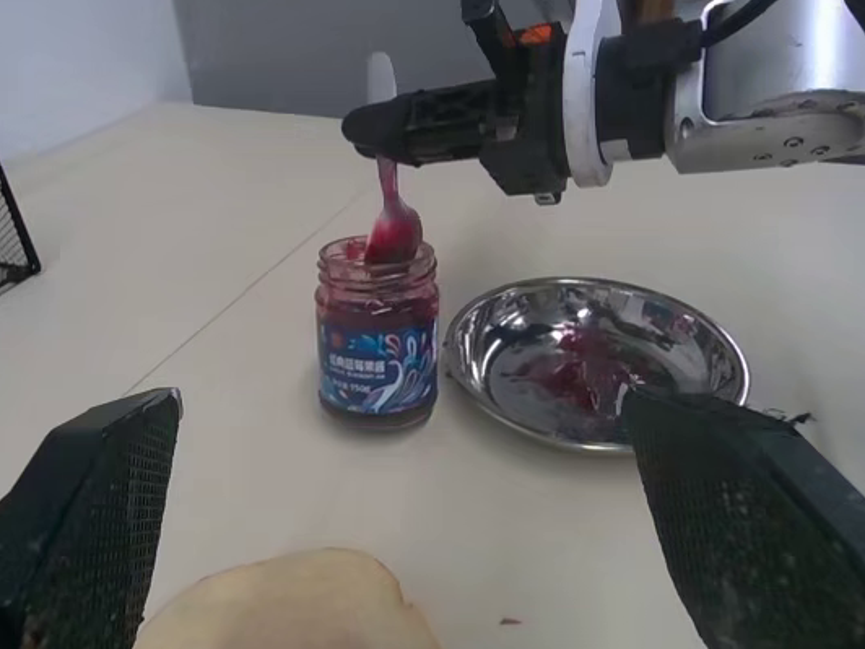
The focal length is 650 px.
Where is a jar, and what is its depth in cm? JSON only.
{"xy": [378, 335], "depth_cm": 27.6}
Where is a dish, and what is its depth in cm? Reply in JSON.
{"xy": [673, 335], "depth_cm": 33.1}
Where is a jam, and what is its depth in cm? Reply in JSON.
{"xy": [378, 259], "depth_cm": 28.0}
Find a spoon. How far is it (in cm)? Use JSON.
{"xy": [387, 200], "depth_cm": 28.7}
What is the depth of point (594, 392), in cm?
31.7
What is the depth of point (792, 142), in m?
0.225
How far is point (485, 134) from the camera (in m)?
0.266
